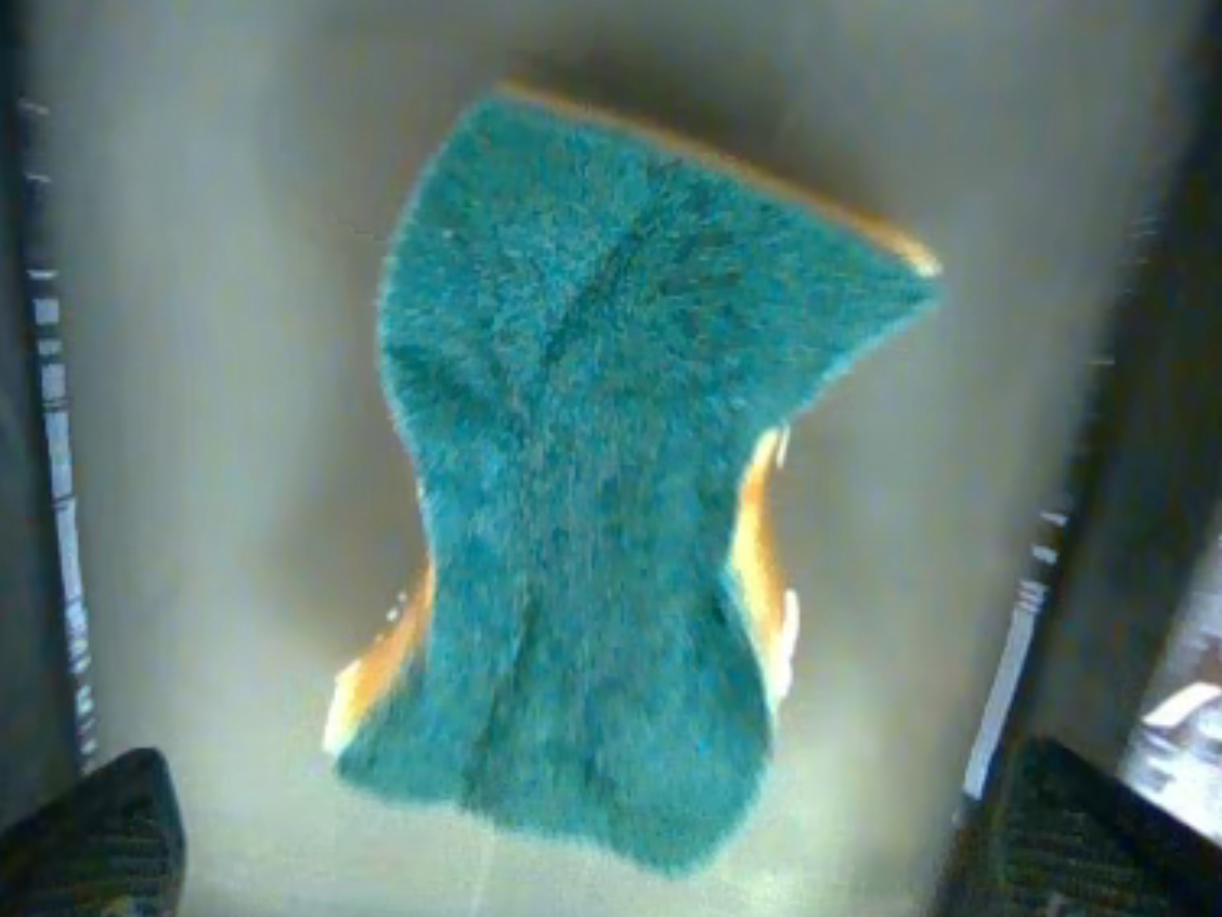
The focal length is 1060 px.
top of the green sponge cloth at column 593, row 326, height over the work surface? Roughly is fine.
about 28mm
